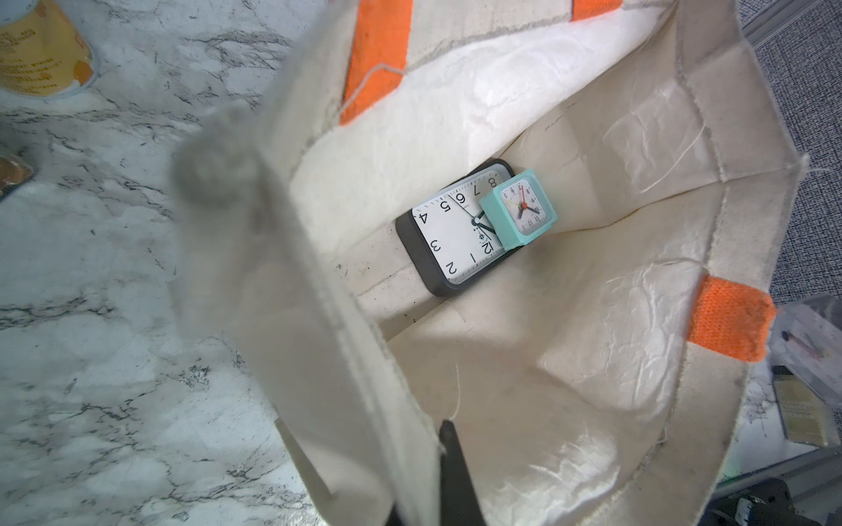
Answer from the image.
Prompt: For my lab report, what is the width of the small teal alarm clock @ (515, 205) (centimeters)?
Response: About 6.7 centimeters.

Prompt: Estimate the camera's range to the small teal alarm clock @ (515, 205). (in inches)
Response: Looks like 11.7 inches.

